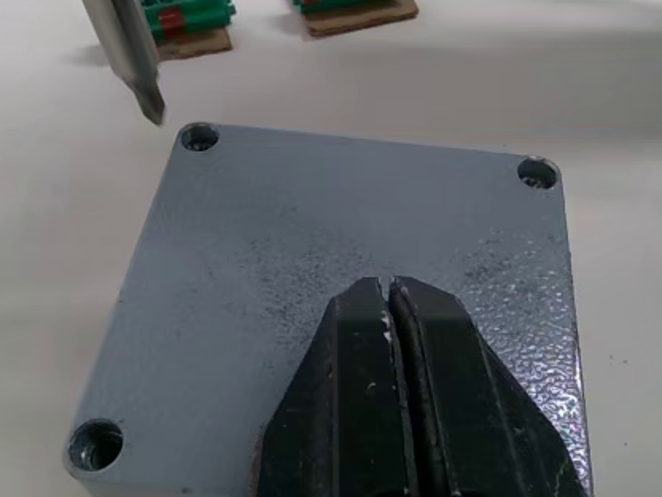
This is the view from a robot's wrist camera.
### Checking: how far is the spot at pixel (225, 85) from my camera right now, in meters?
It's 0.205 m away.

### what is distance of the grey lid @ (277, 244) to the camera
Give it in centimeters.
I'd estimate 11.1 cm.

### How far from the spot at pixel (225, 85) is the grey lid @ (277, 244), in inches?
~4.4 in

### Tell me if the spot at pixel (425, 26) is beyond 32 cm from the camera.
No

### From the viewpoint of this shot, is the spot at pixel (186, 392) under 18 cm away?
Yes

